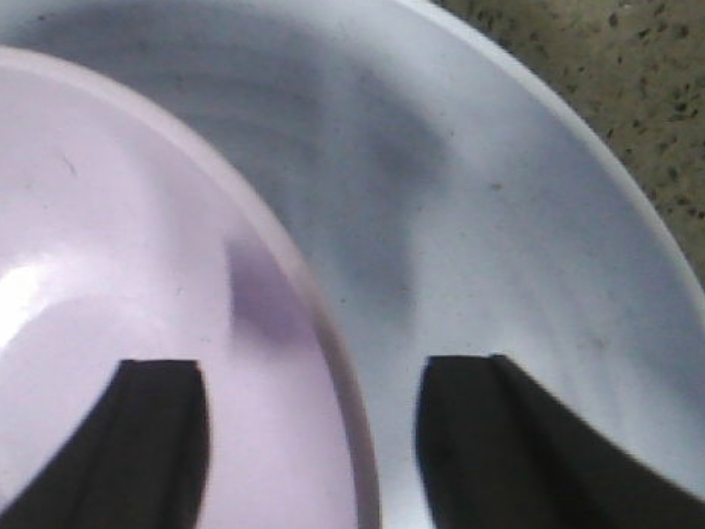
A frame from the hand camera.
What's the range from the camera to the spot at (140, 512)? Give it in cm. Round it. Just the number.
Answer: 8
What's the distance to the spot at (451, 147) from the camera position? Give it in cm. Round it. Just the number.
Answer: 14
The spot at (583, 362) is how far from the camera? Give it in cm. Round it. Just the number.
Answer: 14
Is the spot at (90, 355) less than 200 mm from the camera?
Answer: Yep.
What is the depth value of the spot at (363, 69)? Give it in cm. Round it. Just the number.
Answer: 14
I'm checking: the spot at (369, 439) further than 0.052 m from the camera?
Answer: Yep.
